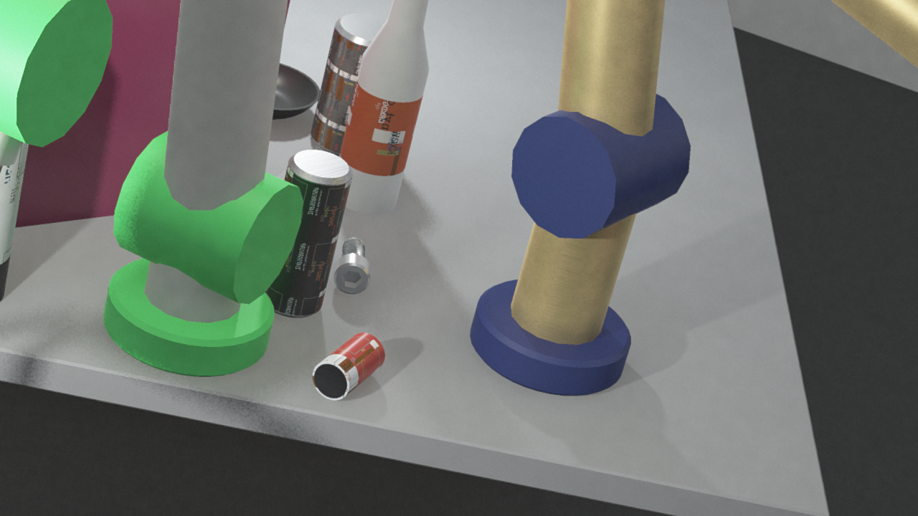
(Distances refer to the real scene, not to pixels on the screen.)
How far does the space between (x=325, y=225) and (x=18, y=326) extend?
25.8 cm

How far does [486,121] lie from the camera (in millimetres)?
2442

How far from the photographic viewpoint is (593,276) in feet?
6.576

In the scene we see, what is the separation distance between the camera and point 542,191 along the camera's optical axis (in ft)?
6.456

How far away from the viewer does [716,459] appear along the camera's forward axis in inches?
78.78

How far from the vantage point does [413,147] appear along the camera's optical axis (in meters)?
2.357

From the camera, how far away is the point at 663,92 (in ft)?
8.528

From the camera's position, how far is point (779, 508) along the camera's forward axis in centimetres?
196.3

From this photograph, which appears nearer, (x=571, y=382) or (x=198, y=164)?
(x=198, y=164)

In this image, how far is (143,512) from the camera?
3270mm

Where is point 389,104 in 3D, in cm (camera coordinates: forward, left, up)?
(216.8, 6.1, 13.4)

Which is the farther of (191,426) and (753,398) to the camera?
(191,426)

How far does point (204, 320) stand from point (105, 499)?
1395 millimetres

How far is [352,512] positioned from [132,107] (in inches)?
55.15

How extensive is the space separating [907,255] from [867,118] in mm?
558

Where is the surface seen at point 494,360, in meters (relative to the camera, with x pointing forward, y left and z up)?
(2.032, -0.029, -0.085)

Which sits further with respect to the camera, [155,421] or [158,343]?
[155,421]
